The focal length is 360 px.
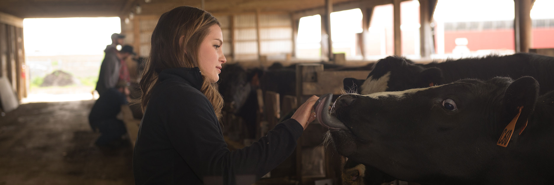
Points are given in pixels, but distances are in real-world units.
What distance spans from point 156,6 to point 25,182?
10.9 meters

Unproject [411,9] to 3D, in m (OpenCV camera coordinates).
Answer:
(8.31, -5.10, 22.44)

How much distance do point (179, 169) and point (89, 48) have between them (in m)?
32.6

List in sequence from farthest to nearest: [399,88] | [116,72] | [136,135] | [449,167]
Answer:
[116,72] > [136,135] > [399,88] > [449,167]

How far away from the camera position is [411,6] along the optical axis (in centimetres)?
2247

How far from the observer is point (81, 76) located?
25.5m

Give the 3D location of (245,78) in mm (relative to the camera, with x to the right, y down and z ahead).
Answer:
(-446, -207, 5234)

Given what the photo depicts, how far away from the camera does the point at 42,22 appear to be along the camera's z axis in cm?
2653

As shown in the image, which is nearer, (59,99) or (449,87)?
(449,87)

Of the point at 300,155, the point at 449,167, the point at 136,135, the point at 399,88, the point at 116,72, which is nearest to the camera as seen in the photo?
the point at 449,167

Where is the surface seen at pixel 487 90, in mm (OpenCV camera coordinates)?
(725, -8, 1255)

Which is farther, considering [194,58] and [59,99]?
[59,99]

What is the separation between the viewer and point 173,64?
1.35 meters

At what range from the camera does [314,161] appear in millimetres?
3307

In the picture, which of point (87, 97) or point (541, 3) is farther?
point (541, 3)

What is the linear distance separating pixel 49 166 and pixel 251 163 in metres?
4.50

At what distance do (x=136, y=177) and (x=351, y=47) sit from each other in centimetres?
2586

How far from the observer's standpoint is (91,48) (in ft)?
98.0

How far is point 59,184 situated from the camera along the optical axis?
12.8 ft

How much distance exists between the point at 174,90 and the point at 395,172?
822 mm

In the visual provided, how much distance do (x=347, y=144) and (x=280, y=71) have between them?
356cm

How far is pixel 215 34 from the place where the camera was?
1.40 m

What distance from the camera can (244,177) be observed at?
1.17 meters
